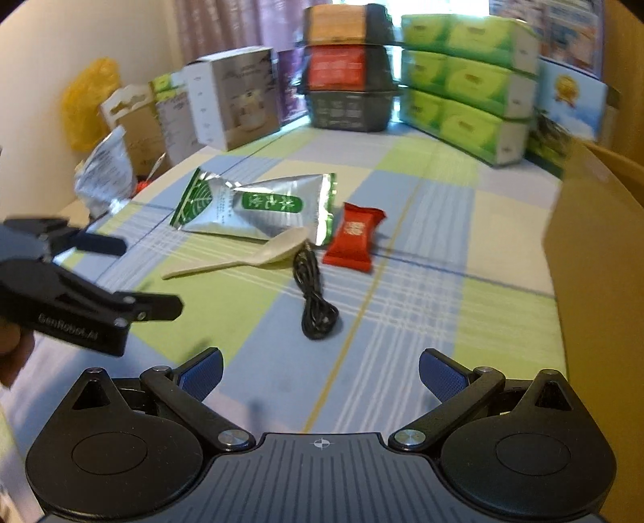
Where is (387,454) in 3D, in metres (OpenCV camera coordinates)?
(0.013, 0.035, 0.052)

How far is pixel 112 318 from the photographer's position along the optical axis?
0.406 feet

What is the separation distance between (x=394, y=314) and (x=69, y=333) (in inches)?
8.34

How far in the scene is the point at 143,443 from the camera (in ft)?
0.16

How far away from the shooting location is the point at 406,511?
3.7 centimetres

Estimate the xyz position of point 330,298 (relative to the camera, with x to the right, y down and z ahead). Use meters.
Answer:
(0.007, 0.016, 0.241)

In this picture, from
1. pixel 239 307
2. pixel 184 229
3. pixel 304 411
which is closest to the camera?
pixel 304 411

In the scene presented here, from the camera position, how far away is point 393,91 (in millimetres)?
457

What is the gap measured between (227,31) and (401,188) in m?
1.61

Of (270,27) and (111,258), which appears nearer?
(111,258)

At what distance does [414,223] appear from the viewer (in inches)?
12.00

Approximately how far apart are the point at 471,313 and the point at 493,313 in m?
0.02

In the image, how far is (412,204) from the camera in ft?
1.09

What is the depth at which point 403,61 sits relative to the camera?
0.47 metres

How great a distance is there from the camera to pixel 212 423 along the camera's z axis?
61 mm

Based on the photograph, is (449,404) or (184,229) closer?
(449,404)

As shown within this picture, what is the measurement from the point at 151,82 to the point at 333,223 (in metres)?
1.47

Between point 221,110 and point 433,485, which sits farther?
point 221,110

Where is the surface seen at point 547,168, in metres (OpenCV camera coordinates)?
(0.398, -0.194, 0.396)

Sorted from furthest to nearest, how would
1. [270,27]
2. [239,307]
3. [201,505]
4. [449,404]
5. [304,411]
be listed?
[270,27] > [239,307] > [304,411] > [449,404] > [201,505]

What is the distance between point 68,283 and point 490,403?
0.644 ft

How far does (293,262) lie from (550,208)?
0.35 m

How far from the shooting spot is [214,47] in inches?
50.99
